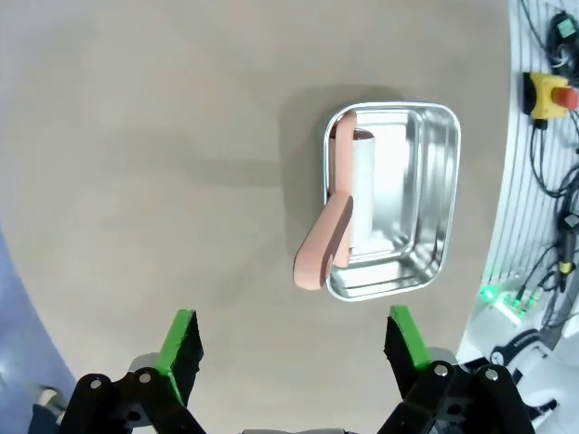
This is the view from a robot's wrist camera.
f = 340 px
**Question:** How far is the roller located at (323, 243) from me, looking through this camera, in inches? A rough figure will do. Leave out the unit.
**Answer:** 8

**Question:** What depth would a depth sensor at the camera report for the surface at (436, 401), in inches? A rough figure will do. Leave out the unit.
**Answer:** 3

**Question:** How far back from the surface at (46, 50) is the surface at (448, 316) along the optical axis, in inches? A rough figure will do. Leave out the unit.
**Answer:** 8

**Question:** Quick sanity check: the surface at (230, 310) more than 8 inches out from the camera? True or false?
**Answer:** true

**Question:** what's the gap in depth from the surface at (453, 348) to the surface at (547, 300)
Report lengths in inches. A rough figure will do. Leave out the unit.
**Answer:** 9

